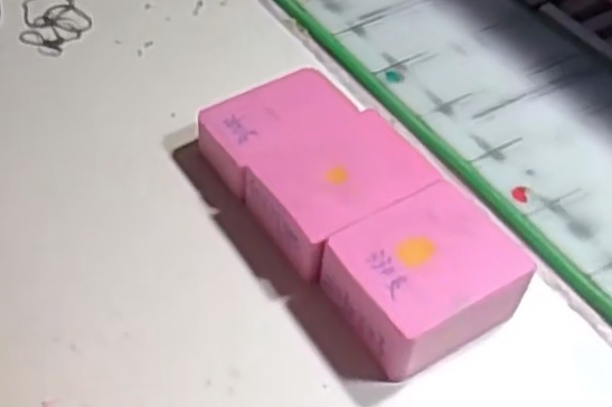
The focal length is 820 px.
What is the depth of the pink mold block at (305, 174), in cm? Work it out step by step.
Opposite edges: (199, 111), (321, 261)
Physical size ≈ 8.7 cm
Size in the image = √((321 − 199)² + (261 − 111)²) = 193 px
Depth = focal length × physical size / size in the image = 820 × 8.7 / 193 = 37.0 cm
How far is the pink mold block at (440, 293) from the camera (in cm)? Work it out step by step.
Opposite edges: (349, 324), (506, 228)
Physical size ≈ 7.6 cm
Size in the image = √((506 − 349)² + (324 − 228)²) = 184 px
Depth = focal length × physical size / size in the image = 820 × 7.6 / 184 = 33.9 cm
